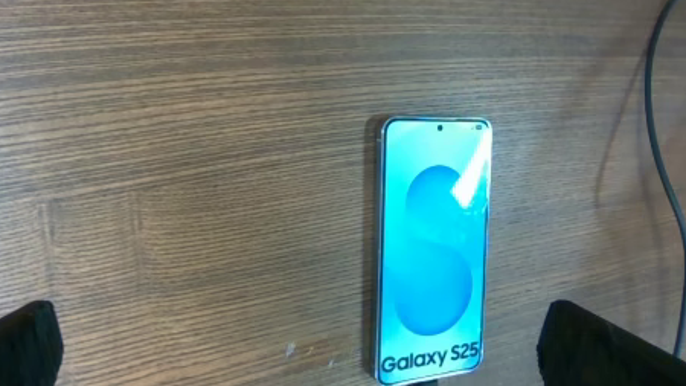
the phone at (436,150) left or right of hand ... right
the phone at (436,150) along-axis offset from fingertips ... 17.0 cm
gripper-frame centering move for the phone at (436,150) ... 7.2 cm to the right, 4.4 cm down
